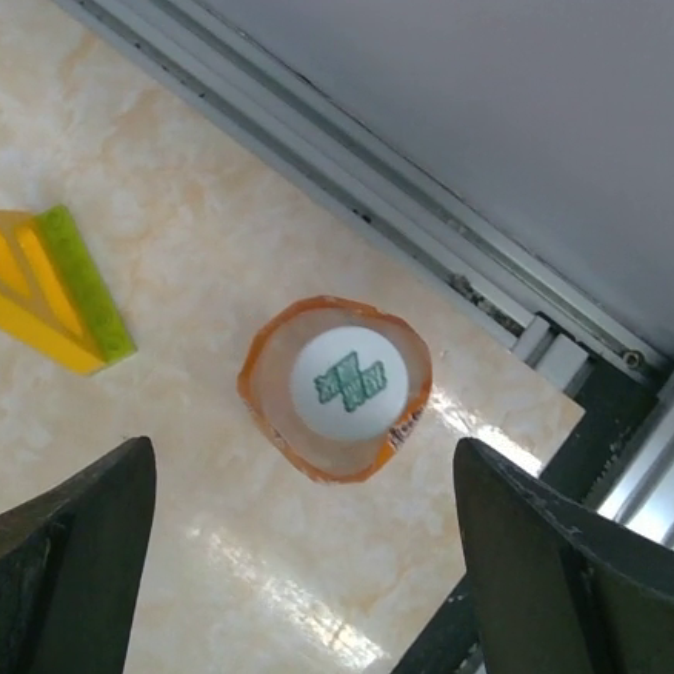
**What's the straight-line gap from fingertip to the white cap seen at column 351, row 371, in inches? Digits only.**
1.0

